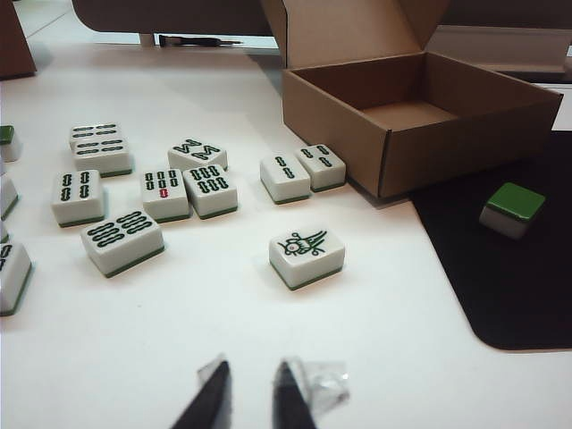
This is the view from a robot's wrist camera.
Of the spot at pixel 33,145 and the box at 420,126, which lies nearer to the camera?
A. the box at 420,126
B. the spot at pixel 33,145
A. the box at 420,126
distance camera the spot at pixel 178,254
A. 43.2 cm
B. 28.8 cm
B. 28.8 cm
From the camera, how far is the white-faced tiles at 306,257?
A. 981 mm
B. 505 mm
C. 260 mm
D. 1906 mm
C. 260 mm
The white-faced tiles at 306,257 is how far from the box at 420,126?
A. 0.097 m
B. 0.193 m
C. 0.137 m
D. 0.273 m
C. 0.137 m
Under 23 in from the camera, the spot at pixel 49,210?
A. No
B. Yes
B. Yes
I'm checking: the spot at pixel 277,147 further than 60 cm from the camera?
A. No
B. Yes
A. No
